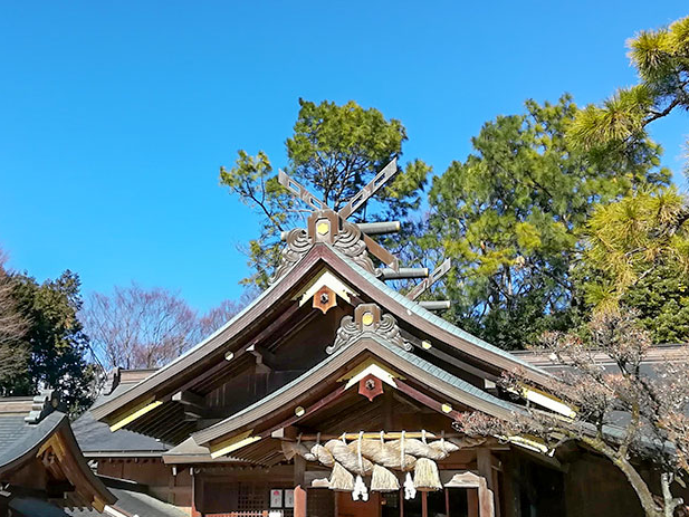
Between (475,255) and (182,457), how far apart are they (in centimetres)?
1694

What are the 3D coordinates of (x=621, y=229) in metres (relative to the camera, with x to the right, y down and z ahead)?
(2.85, -0.30, 7.02)

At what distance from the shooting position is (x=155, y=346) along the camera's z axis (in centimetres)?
3768

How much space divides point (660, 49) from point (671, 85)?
440 millimetres

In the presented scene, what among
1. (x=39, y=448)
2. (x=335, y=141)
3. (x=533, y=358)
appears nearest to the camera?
(x=39, y=448)

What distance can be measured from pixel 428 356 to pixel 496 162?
762 inches

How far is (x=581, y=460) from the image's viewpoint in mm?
10252

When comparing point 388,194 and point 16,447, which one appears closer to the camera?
point 16,447

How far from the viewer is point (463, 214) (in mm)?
27873

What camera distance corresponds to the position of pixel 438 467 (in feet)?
28.6

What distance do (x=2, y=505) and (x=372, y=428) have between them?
5.31 meters

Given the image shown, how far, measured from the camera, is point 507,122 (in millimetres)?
28403

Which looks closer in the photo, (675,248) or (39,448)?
(675,248)

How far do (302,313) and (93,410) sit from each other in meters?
3.46

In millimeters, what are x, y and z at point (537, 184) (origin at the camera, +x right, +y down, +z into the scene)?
(7575, -2888, 26810)

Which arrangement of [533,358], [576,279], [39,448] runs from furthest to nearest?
[576,279], [533,358], [39,448]

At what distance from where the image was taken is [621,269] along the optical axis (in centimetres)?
704

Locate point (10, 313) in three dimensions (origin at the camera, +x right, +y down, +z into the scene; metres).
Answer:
(-14.60, 2.39, 30.34)

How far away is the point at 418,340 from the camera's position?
9.70 metres

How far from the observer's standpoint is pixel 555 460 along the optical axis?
30.2 ft

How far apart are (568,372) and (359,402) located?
10.2 ft

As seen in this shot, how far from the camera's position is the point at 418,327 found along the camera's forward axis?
9.34m
